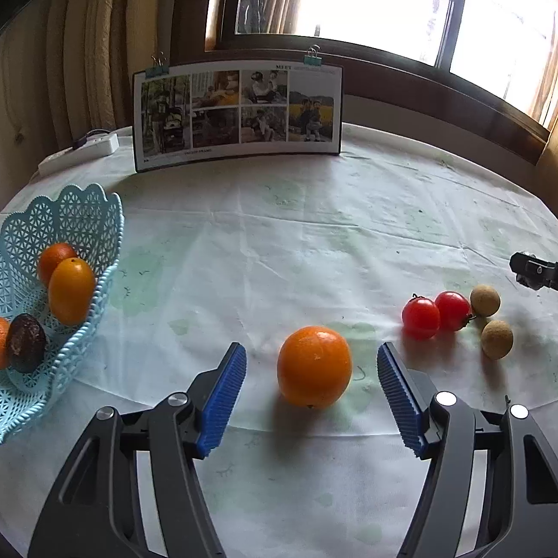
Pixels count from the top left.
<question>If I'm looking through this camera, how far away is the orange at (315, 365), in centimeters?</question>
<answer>Approx. 11.1 cm</answer>
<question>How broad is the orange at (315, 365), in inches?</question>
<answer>Approx. 1.4 in</answer>
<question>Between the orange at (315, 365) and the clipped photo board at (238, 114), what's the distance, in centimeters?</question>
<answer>Approx. 32.4 cm</answer>
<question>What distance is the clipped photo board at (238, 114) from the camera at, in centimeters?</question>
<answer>Approx. 28.6 cm</answer>
